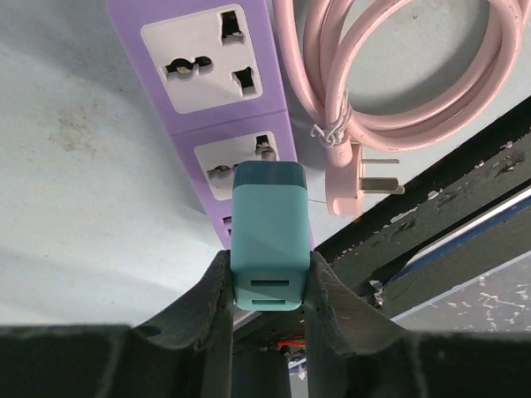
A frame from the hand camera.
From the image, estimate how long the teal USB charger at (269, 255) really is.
5.3 cm.
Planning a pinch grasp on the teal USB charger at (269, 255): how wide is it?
2.6 cm.
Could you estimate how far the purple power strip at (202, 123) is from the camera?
14.7 cm.
